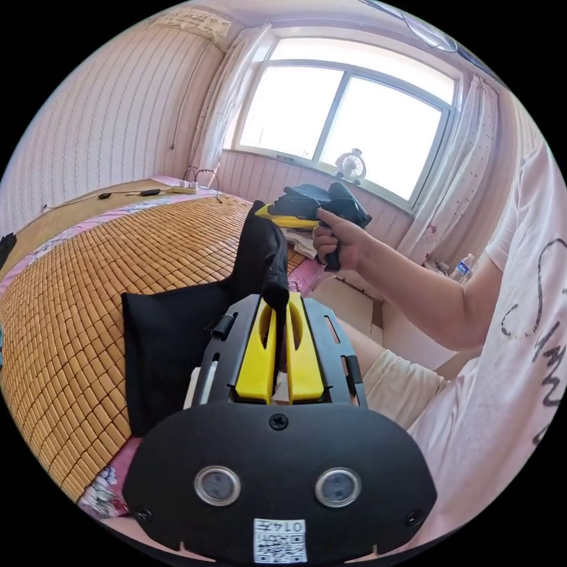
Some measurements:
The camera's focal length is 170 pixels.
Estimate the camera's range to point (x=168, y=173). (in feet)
About 5.3ft.
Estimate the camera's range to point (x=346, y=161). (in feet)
About 4.2ft.
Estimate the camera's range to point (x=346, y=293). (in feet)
About 5.7ft.
